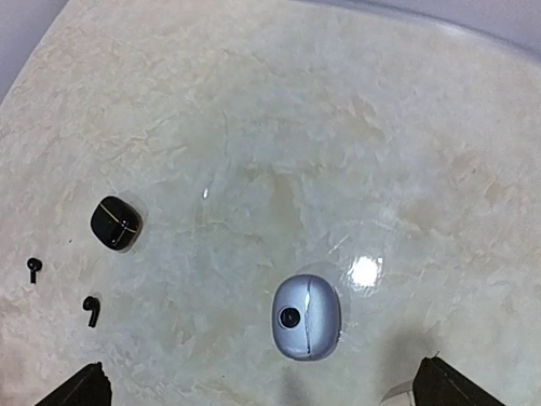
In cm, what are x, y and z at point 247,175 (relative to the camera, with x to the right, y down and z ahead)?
(-2.0, -2.4, 32.2)

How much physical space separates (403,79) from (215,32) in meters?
0.218

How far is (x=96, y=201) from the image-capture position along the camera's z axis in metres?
0.370

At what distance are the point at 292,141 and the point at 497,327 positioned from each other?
227 millimetres

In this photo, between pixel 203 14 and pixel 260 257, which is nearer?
pixel 260 257

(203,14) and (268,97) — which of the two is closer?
(268,97)

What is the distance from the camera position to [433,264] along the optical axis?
0.837ft

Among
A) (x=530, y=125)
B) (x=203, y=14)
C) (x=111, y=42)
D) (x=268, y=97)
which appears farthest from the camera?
(x=111, y=42)

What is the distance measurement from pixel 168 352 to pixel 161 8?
424 millimetres

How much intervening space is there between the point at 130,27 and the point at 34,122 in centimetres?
20.0

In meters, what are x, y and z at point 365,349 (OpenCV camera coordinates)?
(0.071, 0.108, 0.252)

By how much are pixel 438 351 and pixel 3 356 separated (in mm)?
486

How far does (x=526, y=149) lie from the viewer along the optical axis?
0.253m

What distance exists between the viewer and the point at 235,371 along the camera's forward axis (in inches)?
10.84

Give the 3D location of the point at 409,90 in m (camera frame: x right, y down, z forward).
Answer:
(0.123, -0.099, 0.299)

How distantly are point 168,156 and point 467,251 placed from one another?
0.928 feet

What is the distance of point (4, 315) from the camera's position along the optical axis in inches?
14.69

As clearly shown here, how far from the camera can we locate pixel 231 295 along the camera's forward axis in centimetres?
29.5

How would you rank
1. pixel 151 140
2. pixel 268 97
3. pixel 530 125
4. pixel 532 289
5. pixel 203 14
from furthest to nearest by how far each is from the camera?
pixel 203 14, pixel 151 140, pixel 268 97, pixel 530 125, pixel 532 289

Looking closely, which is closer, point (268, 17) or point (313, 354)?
point (313, 354)

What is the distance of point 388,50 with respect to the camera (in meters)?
0.316

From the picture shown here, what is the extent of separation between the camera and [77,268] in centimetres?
35.3

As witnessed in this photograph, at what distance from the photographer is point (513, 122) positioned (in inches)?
10.32
